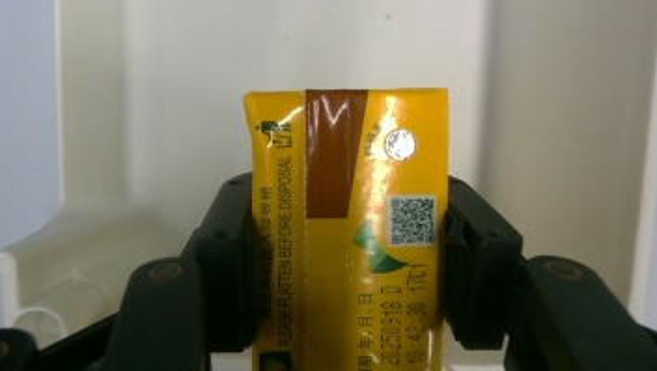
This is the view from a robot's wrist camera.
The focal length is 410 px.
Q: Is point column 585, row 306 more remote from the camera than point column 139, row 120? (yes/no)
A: No
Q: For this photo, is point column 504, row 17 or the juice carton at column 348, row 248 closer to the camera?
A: The juice carton at column 348, row 248
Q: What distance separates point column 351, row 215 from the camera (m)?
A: 0.082 metres
